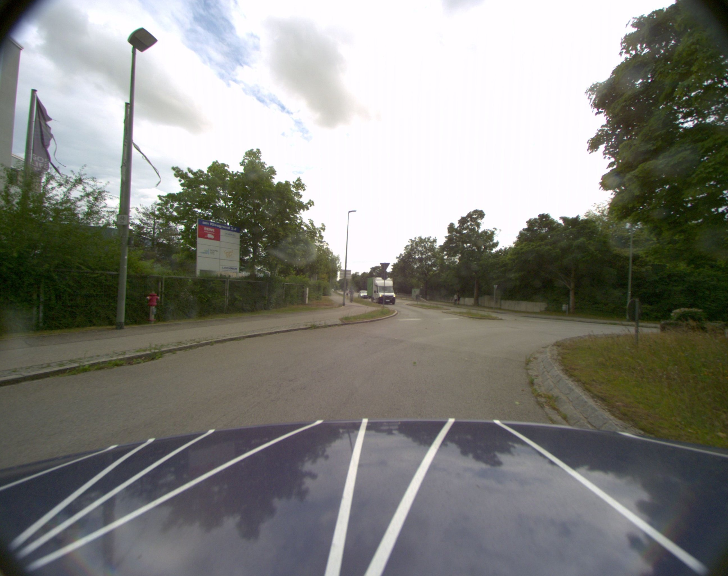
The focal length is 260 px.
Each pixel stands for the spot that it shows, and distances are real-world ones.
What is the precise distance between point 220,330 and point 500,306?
1410 inches

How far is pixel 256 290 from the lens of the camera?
14254 mm

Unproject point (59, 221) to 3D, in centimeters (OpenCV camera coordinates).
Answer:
(-833, -188, 696)

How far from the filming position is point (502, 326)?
13695 mm

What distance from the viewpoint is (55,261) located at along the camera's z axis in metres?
6.78

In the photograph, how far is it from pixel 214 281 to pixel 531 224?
2700cm

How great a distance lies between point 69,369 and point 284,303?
13598mm

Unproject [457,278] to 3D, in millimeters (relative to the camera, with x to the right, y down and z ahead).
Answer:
(15381, -2065, 42783)

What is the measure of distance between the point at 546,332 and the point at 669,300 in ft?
55.2

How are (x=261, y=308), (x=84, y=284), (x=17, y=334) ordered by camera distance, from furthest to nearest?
(x=261, y=308) → (x=84, y=284) → (x=17, y=334)

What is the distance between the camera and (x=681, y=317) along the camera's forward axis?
8.37m

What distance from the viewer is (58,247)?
6.76 m

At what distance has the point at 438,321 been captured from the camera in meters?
15.5

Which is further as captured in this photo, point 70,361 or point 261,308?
point 261,308

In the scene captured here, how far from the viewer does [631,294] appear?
21.4 metres

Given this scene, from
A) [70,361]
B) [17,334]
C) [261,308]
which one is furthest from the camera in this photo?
[261,308]

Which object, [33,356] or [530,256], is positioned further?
[530,256]

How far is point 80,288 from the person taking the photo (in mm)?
7365

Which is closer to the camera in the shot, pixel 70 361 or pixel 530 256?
pixel 70 361

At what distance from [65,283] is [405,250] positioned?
49.8 m

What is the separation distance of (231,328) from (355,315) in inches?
314

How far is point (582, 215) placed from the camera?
24786 millimetres

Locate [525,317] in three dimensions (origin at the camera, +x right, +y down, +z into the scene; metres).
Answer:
(13.92, 2.29, 22.21)
